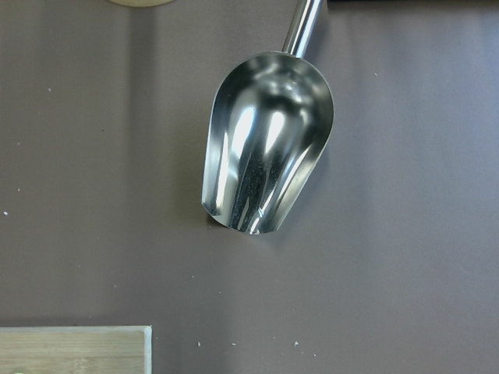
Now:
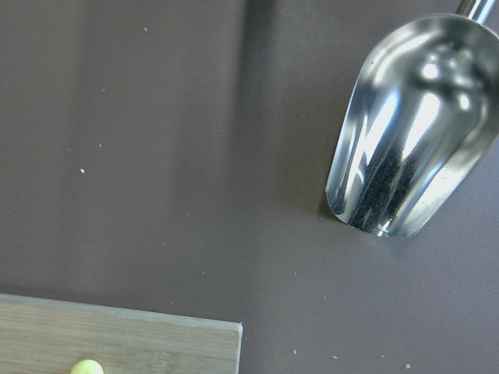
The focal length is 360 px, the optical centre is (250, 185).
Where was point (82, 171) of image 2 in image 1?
[5, 213]
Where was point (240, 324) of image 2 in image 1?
[149, 326]
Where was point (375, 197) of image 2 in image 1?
[245, 200]
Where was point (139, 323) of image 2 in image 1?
[60, 336]
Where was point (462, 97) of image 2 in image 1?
[301, 112]
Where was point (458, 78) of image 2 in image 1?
[295, 98]
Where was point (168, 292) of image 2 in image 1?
[86, 307]
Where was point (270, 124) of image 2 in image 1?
[159, 153]
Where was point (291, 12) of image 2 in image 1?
[168, 62]
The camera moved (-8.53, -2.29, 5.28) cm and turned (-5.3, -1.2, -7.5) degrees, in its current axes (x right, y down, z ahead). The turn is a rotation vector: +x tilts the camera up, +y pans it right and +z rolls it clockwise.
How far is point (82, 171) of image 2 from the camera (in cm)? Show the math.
Same point in image 1: (5, 213)
Lens distortion: small
Without the rotation = (5, 213) rotated by (5.3, 1.2, 7.5) degrees = (16, 148)
Parallax in x = 16 - 82 = -66 px
Pixels from centre = 16 - 250 = -234 px
Depth = (focal length × move right - pixels from centre × move ahead) / parallax = (360 × (-8.53) - (-234) × 5.28) / (-66) = (-3070.8 - (-1235.52)) / (-66) = -1835.28 / (-66) = 27.8 cm
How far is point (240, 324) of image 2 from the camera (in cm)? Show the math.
Same point in image 1: (149, 326)
Lens distortion: small
Without the rotation = (149, 326) rotated by (5.3, 1.2, 7.5) degrees = (145, 275)
Parallax in x = 145 - 240 = -95 px
Pixels from centre = 145 - 250 = -105 px
Depth = (focal length × move right - pixels from centre × move ahead) / parallax = (360 × (-8.53) - (-105) × 5.28) / (-95) = (-3070.8 - (-554.4)) / (-95) = -2516.4 / (-95) = 26.5 cm
